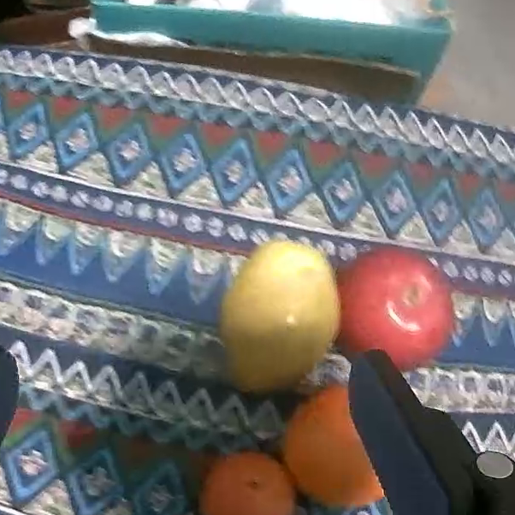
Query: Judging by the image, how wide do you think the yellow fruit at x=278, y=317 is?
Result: 5.9 centimeters
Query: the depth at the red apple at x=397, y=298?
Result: 25.1 centimeters
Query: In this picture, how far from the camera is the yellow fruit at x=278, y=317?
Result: 24.5 centimeters
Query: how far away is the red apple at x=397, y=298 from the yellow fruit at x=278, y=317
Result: 6.4 centimeters
